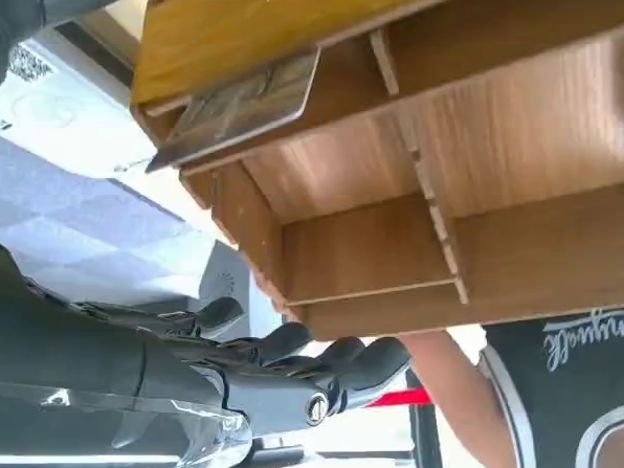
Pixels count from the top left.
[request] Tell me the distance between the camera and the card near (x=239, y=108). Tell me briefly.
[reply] It's 0.142m away.
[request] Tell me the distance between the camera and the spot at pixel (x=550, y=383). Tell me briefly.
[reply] It's 0.774m away.
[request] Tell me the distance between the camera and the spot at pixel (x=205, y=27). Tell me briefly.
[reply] It's 0.184m away.
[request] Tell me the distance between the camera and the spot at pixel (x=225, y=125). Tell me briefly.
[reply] It's 0.136m away.
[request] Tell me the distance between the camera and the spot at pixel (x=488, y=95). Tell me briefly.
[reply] It's 0.210m away.
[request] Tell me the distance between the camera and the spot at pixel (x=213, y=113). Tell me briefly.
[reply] It's 0.150m away.
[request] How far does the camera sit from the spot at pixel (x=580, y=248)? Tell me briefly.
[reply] That's 0.232m.
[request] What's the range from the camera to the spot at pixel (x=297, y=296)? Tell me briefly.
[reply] That's 0.260m.
